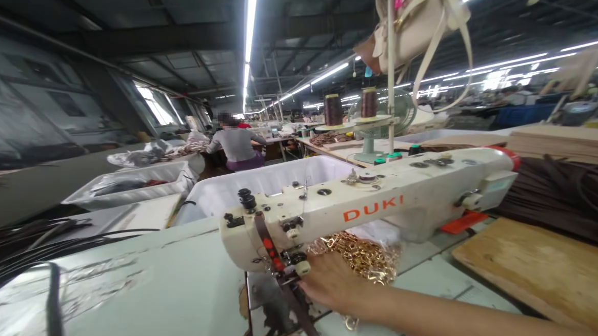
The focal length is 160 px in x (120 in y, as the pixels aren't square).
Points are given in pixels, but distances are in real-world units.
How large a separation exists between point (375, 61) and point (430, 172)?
1.759 ft

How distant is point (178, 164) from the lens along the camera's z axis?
1.57 metres

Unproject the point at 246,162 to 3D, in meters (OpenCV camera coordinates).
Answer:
(-0.595, -0.075, 1.805)

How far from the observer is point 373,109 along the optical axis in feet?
1.64

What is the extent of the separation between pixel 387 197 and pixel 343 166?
92.6cm

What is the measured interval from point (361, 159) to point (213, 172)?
6.395 feet

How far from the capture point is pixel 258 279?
30.1cm

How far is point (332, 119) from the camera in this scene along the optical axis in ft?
1.56

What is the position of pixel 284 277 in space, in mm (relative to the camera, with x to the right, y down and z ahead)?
(-26, 266, 285)

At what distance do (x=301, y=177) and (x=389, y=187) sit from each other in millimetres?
1066

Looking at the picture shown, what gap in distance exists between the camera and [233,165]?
71.34 inches

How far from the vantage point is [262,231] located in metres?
0.15

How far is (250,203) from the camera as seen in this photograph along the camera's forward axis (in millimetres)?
213

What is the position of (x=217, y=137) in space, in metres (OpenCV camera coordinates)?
(-0.841, -0.422, 1.654)

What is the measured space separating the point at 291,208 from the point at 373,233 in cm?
22.2

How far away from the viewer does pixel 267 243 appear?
15.1 centimetres

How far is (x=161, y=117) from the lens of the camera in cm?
776.3
